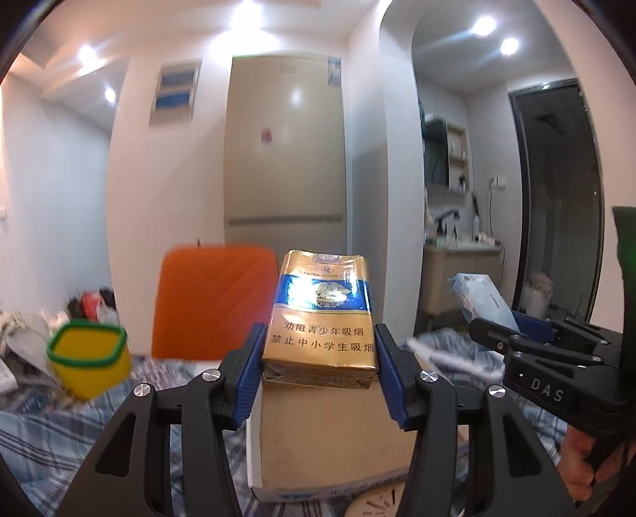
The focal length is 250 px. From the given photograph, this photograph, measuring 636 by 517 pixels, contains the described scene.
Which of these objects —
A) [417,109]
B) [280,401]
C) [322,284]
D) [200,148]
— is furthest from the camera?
[200,148]

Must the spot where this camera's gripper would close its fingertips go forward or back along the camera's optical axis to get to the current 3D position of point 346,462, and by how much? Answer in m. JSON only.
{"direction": "forward", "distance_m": 0.062}

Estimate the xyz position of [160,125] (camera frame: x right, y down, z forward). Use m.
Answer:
(-1.020, -0.917, 1.156)

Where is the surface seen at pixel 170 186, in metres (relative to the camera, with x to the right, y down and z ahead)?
(-0.916, -0.495, 1.271)

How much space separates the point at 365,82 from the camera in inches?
47.84

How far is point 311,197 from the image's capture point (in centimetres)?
100.2

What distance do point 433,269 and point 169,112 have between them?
196.5cm

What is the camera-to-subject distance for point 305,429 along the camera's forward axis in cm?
24.3

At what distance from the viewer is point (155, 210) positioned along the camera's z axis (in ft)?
4.18

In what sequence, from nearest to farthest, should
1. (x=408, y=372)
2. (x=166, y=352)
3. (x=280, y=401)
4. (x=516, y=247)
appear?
1. (x=408, y=372)
2. (x=280, y=401)
3. (x=166, y=352)
4. (x=516, y=247)

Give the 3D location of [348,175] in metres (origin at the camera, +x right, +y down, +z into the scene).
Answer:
(0.214, -0.602, 1.559)

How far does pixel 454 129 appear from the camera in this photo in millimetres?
1656

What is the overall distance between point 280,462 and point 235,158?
989 mm

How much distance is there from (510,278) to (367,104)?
1695mm

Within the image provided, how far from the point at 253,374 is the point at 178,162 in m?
1.59

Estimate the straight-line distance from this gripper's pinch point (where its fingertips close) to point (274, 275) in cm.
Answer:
44.0

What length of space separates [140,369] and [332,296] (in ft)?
1.08

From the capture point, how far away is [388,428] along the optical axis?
0.785 ft

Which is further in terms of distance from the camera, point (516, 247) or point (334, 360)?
point (516, 247)

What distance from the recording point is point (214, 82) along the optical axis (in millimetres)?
1182

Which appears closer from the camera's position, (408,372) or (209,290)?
(408,372)

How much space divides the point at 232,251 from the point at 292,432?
0.45 m

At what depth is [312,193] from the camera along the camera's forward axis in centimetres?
100.0

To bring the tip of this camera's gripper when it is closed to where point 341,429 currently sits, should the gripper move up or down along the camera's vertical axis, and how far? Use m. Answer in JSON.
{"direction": "down", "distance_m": 0.160}

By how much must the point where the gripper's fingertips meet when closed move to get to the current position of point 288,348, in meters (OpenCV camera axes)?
(-0.012, 0.000, -0.032)

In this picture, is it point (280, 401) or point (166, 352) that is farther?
point (166, 352)

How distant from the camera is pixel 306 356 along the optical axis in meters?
0.10
